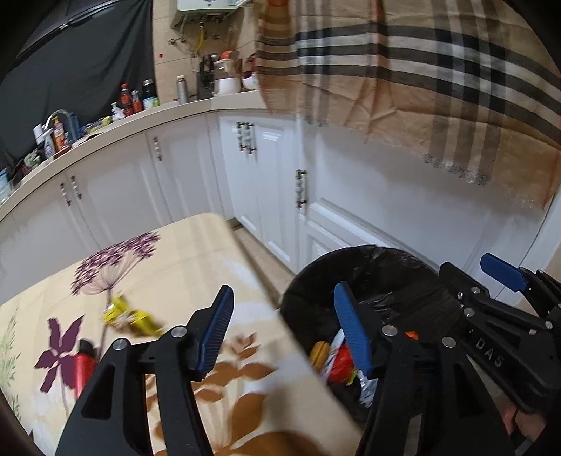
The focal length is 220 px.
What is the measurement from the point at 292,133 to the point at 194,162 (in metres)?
0.61

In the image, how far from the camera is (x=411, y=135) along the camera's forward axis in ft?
0.80

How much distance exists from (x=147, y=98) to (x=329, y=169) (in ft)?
4.51

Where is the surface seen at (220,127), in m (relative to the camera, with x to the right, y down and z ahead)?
(-0.298, -0.512, 0.896)

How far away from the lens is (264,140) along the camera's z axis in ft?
2.16

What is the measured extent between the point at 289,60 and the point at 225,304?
49.4 cm

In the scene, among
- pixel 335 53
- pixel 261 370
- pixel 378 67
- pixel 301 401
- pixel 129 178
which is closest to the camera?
pixel 301 401

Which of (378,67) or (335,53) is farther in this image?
(335,53)

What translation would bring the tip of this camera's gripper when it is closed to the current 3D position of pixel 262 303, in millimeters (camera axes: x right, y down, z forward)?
(-18, 25, 53)

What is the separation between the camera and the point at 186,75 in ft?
3.35

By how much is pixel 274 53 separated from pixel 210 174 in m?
0.77

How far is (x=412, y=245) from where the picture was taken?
0.38 meters

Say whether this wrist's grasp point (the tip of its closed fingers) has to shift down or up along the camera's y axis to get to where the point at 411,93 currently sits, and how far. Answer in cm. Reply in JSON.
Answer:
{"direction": "up", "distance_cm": 23.2}

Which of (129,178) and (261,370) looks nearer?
(261,370)

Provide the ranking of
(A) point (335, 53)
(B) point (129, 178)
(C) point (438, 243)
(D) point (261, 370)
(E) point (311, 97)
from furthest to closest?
1. (B) point (129, 178)
2. (E) point (311, 97)
3. (C) point (438, 243)
4. (A) point (335, 53)
5. (D) point (261, 370)

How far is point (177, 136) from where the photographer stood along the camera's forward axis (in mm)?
816

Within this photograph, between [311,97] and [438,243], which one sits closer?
[438,243]

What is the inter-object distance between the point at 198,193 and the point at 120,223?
0.44 meters

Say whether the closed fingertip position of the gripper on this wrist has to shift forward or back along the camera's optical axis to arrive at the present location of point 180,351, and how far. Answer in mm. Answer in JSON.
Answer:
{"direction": "back", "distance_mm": 66}

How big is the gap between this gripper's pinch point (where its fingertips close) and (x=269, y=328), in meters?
0.05

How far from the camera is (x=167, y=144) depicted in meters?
0.81

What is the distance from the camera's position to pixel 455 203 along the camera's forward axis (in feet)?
0.88

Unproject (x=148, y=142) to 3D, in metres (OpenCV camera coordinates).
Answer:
(-0.592, -0.407, 0.744)

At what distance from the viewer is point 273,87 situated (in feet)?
1.28

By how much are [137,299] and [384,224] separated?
45.0 cm

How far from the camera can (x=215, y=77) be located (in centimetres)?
93.8

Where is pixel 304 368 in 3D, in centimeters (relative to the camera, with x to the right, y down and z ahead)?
(1.5, 9.7, 13.5)
